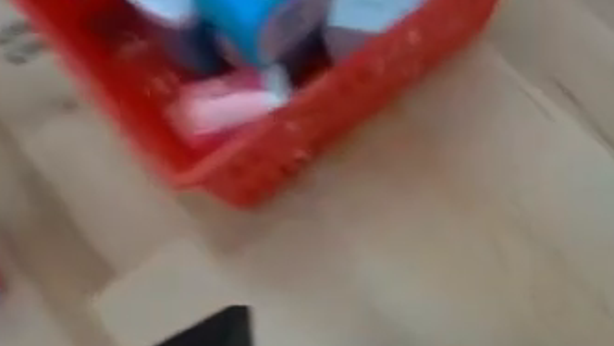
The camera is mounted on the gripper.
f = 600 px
- camera range to the red tray seen at [350, 71]: 17.7 cm
- farther from camera (the spot at [49, 148] vs the spot at [143, 341]): The spot at [49, 148]
- the red tray seen at [350, 71] / the spot at [328, 37] distance: 5.0 cm
- the spot at [148, 300] distance from lens: 20.9 cm
- depth to the spot at [535, 148]: 21.3 cm
